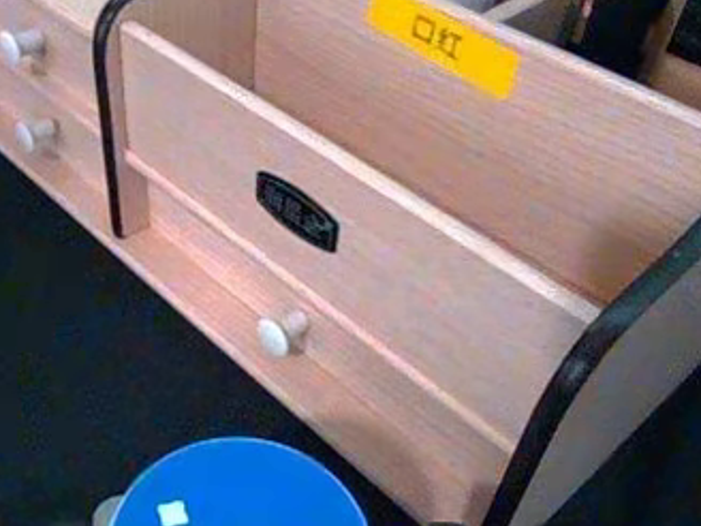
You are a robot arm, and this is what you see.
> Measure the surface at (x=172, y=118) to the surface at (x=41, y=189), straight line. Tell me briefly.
About 11 centimetres apart.
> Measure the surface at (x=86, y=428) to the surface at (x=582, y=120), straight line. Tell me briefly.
About 16 centimetres apart.
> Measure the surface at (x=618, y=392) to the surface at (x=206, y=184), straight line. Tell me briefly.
About 13 centimetres apart.
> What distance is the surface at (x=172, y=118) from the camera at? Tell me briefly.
It's about 25 centimetres away.
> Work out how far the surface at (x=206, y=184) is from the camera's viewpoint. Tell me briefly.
25 centimetres.
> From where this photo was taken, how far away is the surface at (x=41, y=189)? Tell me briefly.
The depth is 32 centimetres.
